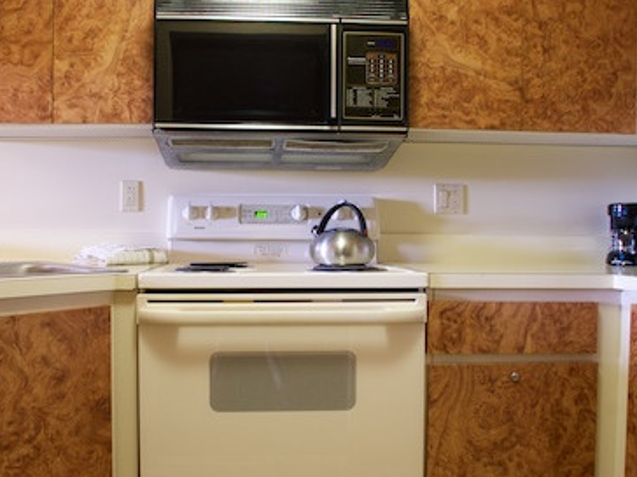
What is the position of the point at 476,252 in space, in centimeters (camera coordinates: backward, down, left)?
(-197, 6, -57)

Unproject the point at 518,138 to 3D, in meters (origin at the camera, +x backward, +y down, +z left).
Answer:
(-1.88, -0.34, -0.68)

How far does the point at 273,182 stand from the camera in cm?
183

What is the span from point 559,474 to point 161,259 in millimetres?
1326

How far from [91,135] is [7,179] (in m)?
0.35

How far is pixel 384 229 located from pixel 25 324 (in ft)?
4.03

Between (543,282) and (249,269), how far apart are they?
2.76 ft

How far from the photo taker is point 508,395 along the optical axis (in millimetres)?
1458

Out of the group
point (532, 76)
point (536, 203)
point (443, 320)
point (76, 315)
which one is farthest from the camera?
point (536, 203)

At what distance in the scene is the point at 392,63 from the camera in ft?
5.09

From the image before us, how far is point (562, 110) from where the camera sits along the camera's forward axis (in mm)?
1716

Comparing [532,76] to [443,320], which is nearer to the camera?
[443,320]

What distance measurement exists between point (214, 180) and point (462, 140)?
0.90 metres

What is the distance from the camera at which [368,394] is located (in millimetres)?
1364

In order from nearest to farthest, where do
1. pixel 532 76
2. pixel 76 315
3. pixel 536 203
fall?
pixel 76 315 < pixel 532 76 < pixel 536 203

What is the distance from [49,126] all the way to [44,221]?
15.0 inches

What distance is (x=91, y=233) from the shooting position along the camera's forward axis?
5.69ft

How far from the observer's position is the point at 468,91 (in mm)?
1658

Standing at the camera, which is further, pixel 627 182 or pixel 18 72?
pixel 627 182

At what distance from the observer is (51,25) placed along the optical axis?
1446 mm

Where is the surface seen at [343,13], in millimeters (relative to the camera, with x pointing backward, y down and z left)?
(-1531, -661, -60)

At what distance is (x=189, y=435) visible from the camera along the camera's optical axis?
50.9 inches
